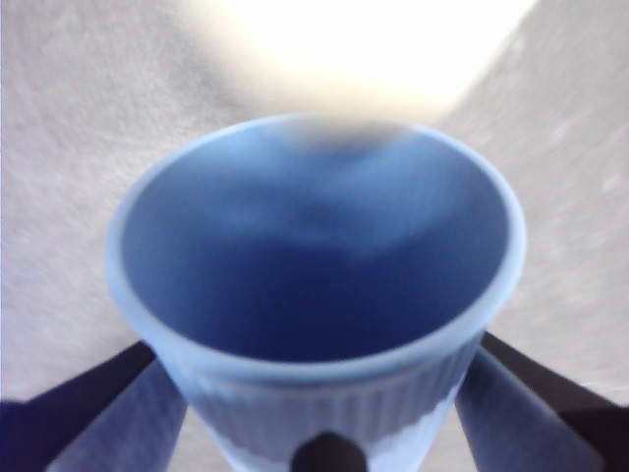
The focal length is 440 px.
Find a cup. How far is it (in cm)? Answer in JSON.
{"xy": [313, 277], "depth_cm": 14.2}
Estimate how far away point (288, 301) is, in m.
0.144
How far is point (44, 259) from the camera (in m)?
0.172
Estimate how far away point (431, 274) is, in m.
0.119
